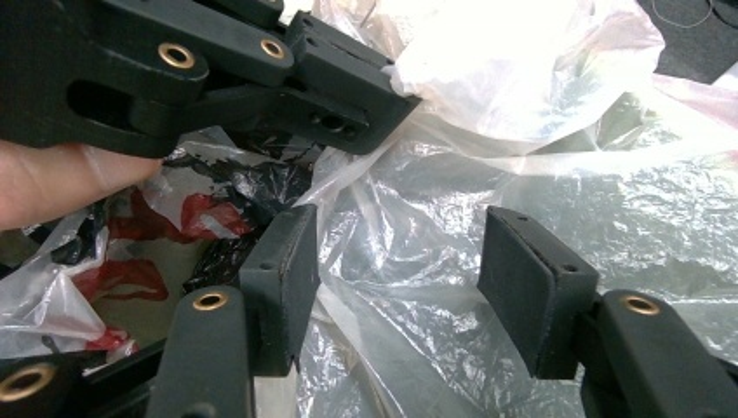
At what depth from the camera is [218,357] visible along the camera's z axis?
0.051m

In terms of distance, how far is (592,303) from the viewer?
0.067 m

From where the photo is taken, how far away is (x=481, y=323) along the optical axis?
9.8cm

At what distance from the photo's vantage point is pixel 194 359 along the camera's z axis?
0.051 metres

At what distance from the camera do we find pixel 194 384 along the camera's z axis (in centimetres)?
4.8

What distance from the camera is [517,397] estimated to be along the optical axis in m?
0.091

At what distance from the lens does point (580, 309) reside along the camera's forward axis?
67 millimetres

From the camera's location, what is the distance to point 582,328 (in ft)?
0.217

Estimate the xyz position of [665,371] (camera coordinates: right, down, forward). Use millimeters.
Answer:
(39, 21, 49)

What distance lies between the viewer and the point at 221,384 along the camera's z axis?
0.156ft
